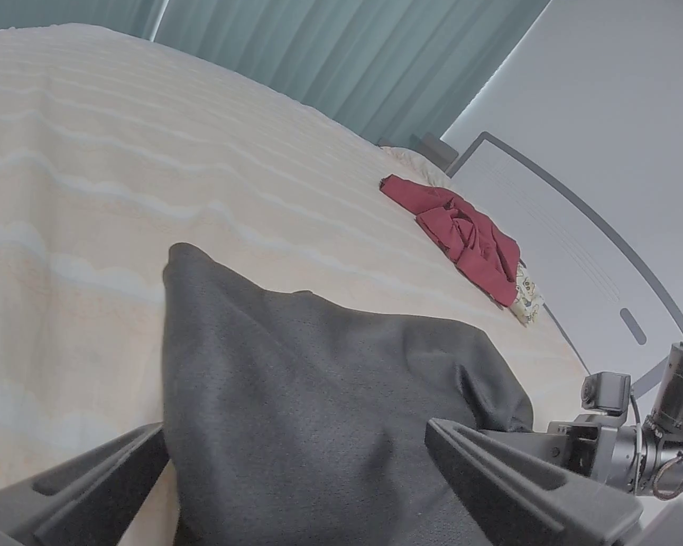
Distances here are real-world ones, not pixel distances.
The Euclidean distance from the spot at (245, 54) to the spot at (252, 84) measures 533 mm.
Between the spot at (133, 291) and the spot at (333, 109), the object deeper in the scene is the spot at (333, 109).
From the look of it, the spot at (67, 234) is 102 mm from the camera.
The distance from the camera to the spot at (252, 84) is 831 mm.
The spot at (245, 54) is at a depth of 1109 mm.
Seen from the camera, of the spot at (469, 299) and the spot at (515, 99) the further one is the spot at (515, 99).
